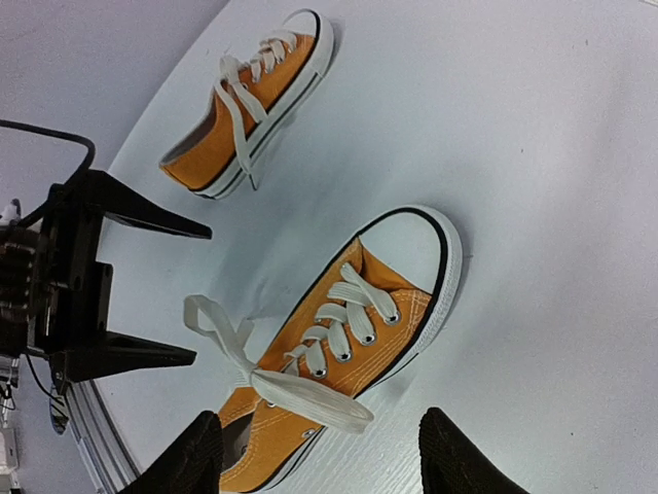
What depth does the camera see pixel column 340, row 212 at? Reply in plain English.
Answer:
The depth of pixel column 340, row 212 is 0.285 m.
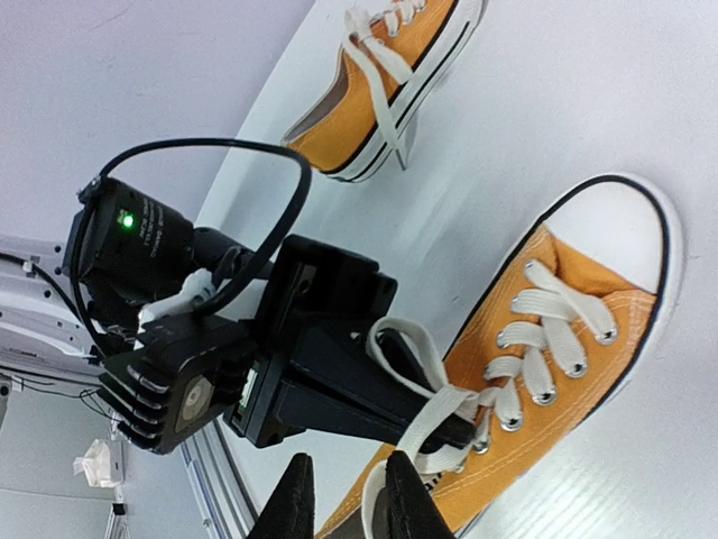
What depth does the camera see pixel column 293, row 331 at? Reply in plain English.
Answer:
The depth of pixel column 293, row 331 is 0.157 m.
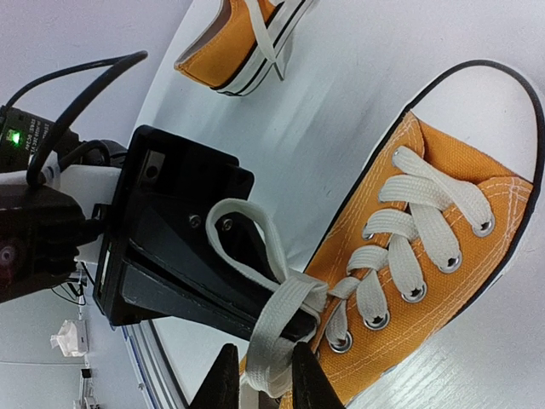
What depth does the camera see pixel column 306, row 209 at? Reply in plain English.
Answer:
The depth of pixel column 306, row 209 is 0.200 m.
